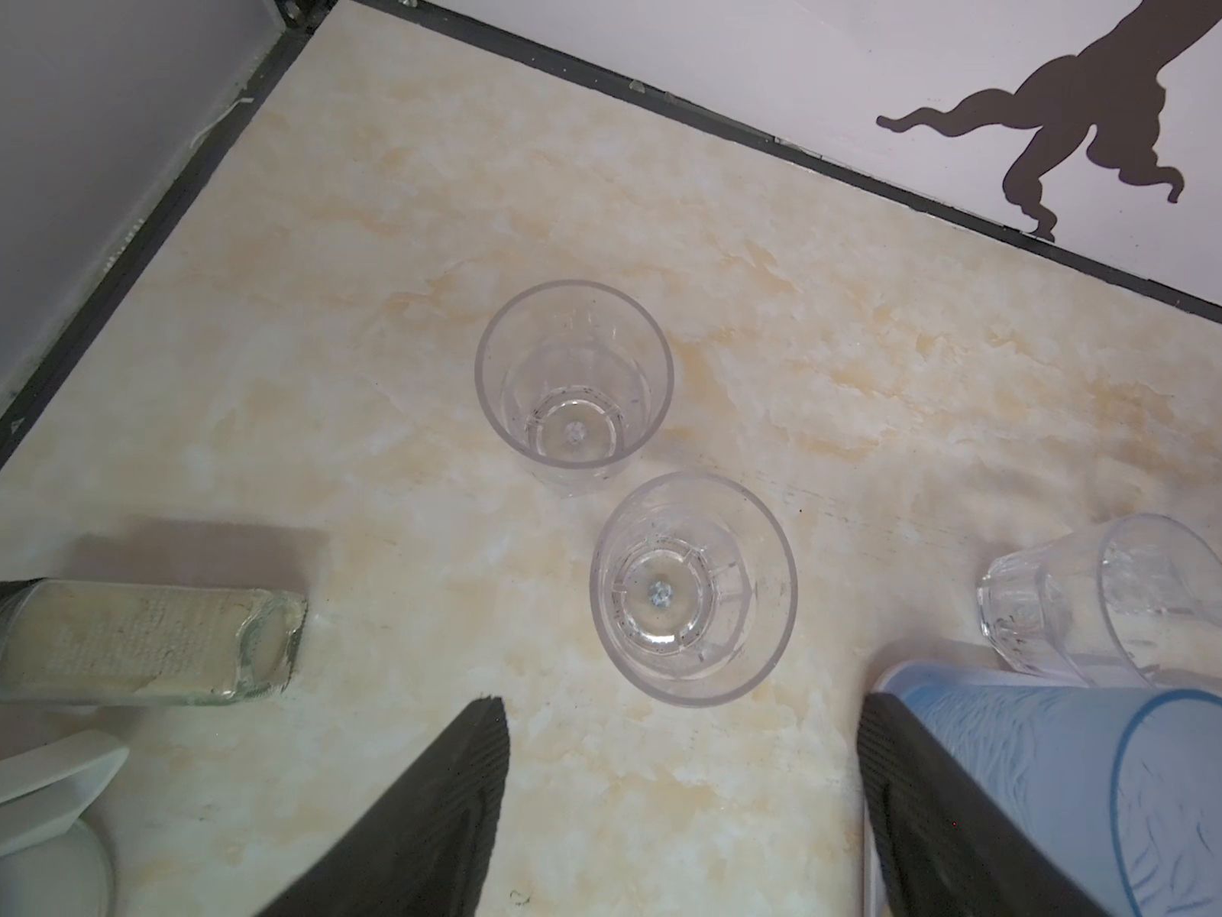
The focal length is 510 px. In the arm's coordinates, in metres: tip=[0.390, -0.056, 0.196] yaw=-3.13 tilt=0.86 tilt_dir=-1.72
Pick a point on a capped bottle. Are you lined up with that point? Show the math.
Capped bottle: at (120, 644)
Spot straight below the gripper: (610, 685)
Offset right in the picture ≈ -0.191 m
Offset up in the picture ≈ 0.019 m
Picture right, in the arm's axes = (cos(yaw), sin(yaw)) = (cos(-3.13), sin(-3.13)) = (-1.000, -0.012)
Picture up, in the arm's axes = (-sin(yaw), cos(yaw)) = (0.012, -1.000)
Move = offset right · picture right + offset up · picture up = -0.191 · (-1.000, -0.012) + 0.019 · (0.012, -1.000) = (0.191, -0.017) m
New position = tip + move = (0.390, -0.056) + (0.191, -0.017) = (0.581, -0.073) m
Distance to move = √(0.191² + (-0.017)²) = 0.192 m
Lined up (within 0.02 m)? 0.192 ≥ 0.02, so no
